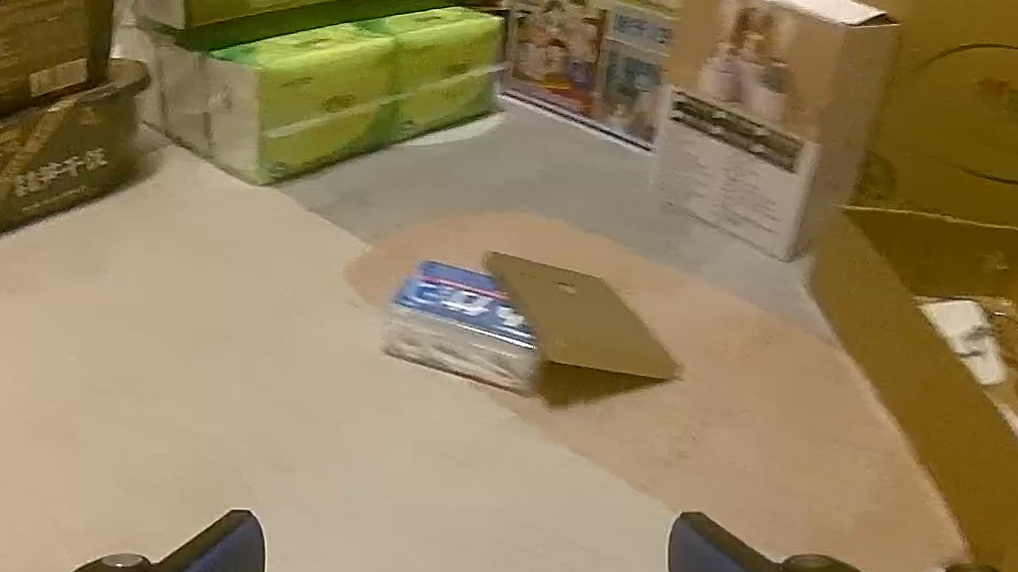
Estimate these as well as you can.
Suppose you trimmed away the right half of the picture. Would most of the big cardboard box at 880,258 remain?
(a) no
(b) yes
(a)
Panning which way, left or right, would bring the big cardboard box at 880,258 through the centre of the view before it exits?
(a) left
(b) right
(b)
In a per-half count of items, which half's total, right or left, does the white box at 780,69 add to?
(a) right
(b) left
(a)
